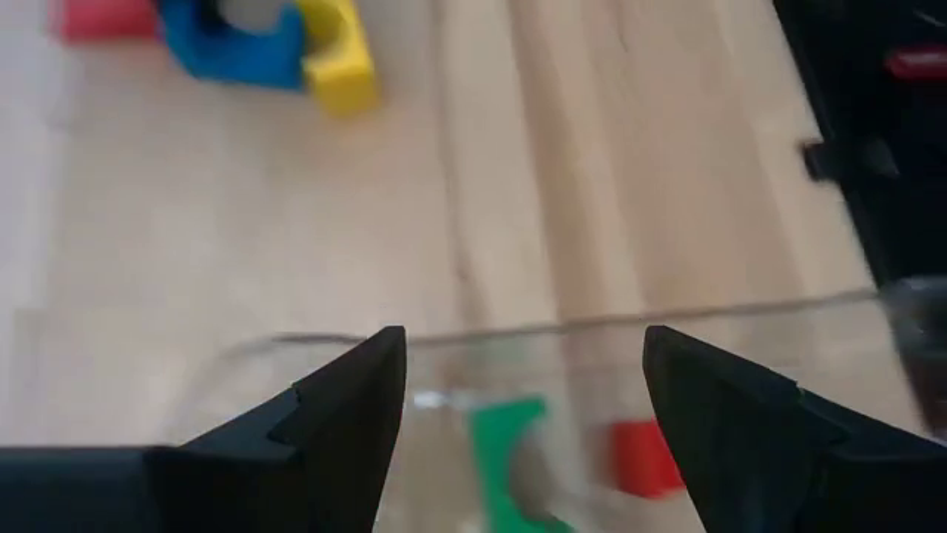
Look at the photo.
The red block at column 645, row 468 sits 5 inches from the gripper's fingertips.
I need to move sideways to line up with the blue block at column 225, row 54, and the move is 5 inches to the left.
The blue block at column 225, row 54 is at a depth of 9 inches.
